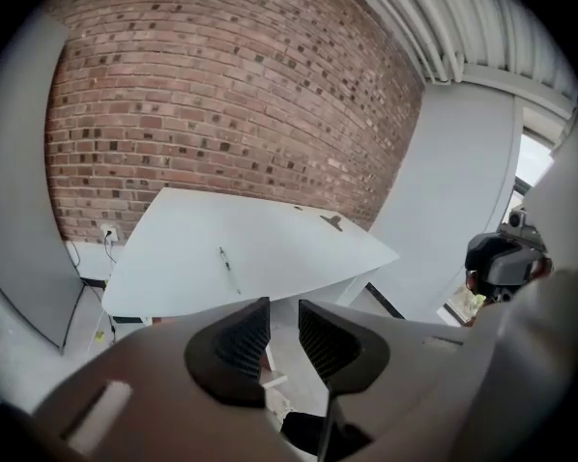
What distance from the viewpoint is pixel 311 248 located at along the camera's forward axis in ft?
1.743

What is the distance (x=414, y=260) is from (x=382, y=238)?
1.453 ft

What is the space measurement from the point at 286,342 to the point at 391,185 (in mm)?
1865

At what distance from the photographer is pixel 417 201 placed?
49.92 inches

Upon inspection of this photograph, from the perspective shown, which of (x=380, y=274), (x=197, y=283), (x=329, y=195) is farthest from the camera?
(x=380, y=274)

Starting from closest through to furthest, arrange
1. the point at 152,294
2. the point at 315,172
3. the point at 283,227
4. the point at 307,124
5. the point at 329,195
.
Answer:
the point at 152,294 → the point at 283,227 → the point at 307,124 → the point at 315,172 → the point at 329,195

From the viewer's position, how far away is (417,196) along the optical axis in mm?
1266

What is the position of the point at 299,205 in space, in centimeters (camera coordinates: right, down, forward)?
(7.0, -17.6, 98.8)

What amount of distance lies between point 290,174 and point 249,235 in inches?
21.34

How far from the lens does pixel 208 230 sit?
0.404 metres

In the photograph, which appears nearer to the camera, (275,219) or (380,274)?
(275,219)

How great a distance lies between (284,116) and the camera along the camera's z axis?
2.121 ft

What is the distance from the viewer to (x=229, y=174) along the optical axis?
688mm

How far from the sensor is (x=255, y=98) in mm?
539

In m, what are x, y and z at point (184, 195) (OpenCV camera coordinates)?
(-0.453, -0.153, 0.537)

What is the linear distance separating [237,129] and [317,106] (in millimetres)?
481

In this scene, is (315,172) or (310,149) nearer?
(310,149)

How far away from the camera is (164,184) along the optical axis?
551 millimetres

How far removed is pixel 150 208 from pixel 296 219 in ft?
2.023

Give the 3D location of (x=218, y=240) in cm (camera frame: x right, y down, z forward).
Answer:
(-19.7, 2.6, 38.5)

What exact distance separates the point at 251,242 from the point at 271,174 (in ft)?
1.658

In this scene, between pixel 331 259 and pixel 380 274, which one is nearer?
pixel 331 259

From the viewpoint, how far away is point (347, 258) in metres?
0.560
